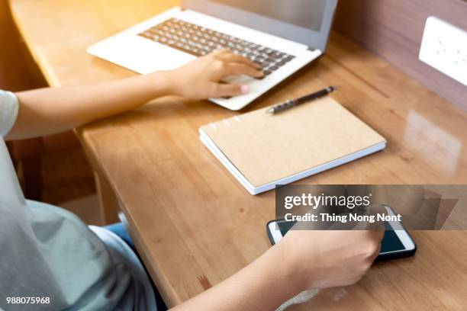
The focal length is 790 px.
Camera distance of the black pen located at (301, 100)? 893 millimetres
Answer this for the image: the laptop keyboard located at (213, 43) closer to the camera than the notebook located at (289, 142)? no
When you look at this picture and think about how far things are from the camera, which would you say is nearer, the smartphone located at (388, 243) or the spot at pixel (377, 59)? the smartphone located at (388, 243)
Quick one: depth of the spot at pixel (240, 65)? 926 millimetres
